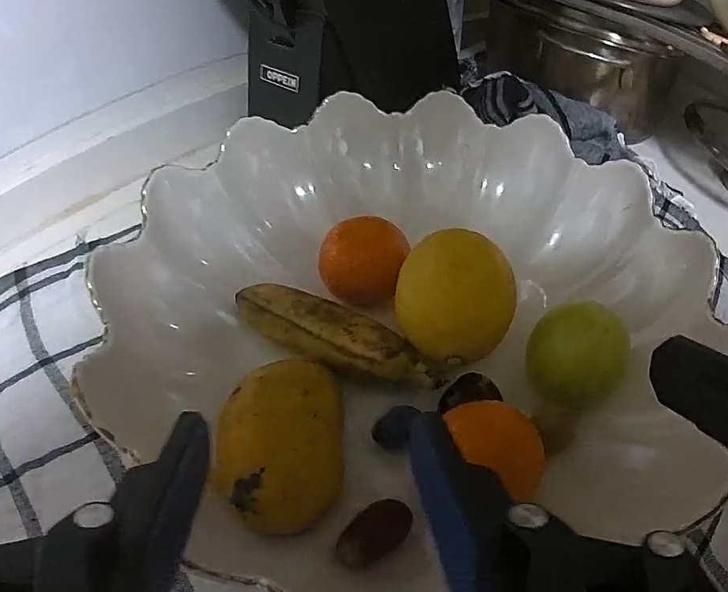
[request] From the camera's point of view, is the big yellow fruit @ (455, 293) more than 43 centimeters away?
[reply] No.
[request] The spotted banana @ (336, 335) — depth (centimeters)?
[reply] Approximately 20.8 centimeters.
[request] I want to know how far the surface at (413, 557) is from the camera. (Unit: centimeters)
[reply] About 16.1 centimeters.
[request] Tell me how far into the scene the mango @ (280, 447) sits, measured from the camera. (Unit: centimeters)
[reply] Approximately 15.7 centimeters.
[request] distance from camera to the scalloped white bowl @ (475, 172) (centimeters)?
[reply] About 28.2 centimeters.
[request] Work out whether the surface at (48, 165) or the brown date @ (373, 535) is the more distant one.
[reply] My answer is the surface at (48, 165).
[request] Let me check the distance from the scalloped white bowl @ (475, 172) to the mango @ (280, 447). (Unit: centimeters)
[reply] My estimate is 20.0 centimeters.
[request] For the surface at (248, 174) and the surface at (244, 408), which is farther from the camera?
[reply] The surface at (248, 174) is more distant.
